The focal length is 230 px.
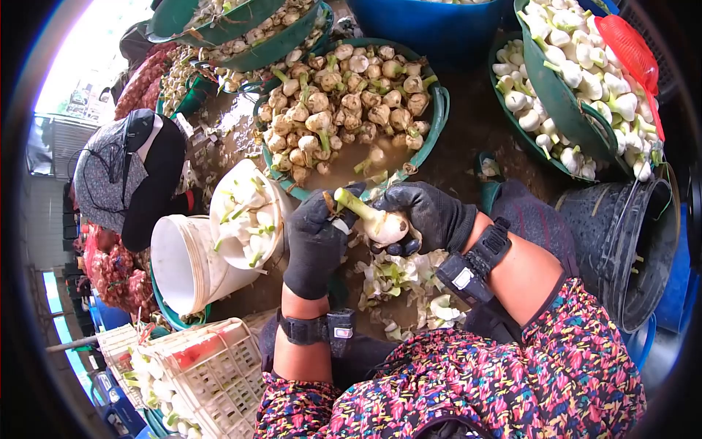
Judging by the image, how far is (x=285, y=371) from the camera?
0.234m

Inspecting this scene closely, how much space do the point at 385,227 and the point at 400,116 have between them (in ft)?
1.288

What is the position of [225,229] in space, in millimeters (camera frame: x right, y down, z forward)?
(-399, 32, 566)

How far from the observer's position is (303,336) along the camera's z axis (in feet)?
0.790

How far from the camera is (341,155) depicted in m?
0.598

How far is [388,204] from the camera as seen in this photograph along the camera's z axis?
0.846 feet

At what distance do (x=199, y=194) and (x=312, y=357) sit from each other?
1.029m

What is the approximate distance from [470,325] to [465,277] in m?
0.218

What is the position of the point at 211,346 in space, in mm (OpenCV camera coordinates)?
(-334, 282, 350)

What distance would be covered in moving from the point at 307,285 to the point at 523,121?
24.37 inches

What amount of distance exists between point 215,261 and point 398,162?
0.587 metres

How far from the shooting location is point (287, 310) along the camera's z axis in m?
0.253

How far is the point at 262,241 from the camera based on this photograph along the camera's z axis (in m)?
0.528

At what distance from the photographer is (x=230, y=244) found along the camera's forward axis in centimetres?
60.1

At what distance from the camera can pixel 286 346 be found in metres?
0.248

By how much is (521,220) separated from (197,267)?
0.711m

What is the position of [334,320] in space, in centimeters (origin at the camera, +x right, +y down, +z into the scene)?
(-3.4, 12.1, 24.8)

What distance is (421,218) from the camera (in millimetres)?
247

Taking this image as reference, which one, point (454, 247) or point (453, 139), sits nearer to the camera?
point (454, 247)
